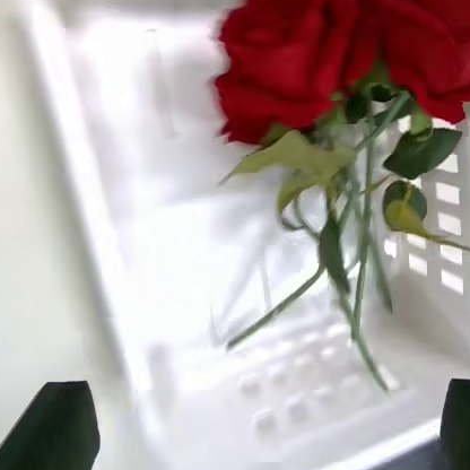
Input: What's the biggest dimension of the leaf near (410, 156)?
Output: Along its longest axis, the leaf near (410, 156) measures 40 mm.
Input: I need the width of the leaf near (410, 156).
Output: The real width of the leaf near (410, 156) is roughly 28 mm.
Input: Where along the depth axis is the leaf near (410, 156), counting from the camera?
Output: The camera sees the leaf near (410, 156) at a depth of 283 mm.
